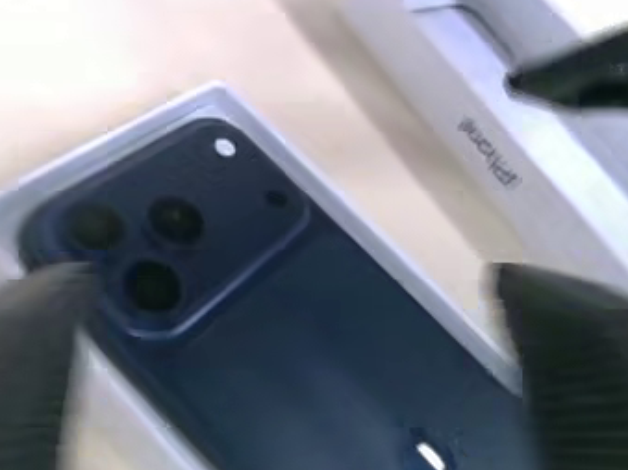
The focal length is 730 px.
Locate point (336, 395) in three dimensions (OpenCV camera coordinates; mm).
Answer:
(4, 35, 160)

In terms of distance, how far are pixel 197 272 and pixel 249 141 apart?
1.91 inches

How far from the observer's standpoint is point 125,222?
0.165 m

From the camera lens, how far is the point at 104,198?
0.166m

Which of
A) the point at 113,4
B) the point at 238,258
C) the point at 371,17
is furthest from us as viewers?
the point at 371,17

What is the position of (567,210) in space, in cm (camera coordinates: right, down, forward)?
(8.9, -0.9, 27.1)

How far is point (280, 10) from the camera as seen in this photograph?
27.6cm

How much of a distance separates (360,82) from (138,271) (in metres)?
0.144

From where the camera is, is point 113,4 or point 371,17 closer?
point 113,4

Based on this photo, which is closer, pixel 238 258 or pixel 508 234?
pixel 238 258

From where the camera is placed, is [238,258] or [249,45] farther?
[249,45]

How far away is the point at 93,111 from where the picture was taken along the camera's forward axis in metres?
0.201

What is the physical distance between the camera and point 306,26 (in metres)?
0.278

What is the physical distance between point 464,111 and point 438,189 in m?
0.034

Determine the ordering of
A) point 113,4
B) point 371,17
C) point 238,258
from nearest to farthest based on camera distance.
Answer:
point 238,258, point 113,4, point 371,17

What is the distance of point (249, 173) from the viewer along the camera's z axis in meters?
0.190

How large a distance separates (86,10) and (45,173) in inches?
3.11

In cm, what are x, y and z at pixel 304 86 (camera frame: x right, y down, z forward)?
(-0.4, -5.2, 25.8)

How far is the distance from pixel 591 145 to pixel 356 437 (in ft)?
0.698

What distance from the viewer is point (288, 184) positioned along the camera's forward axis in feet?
0.637

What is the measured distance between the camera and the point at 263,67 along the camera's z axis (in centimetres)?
25.2

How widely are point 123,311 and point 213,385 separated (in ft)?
0.081

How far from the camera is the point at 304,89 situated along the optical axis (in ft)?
0.842
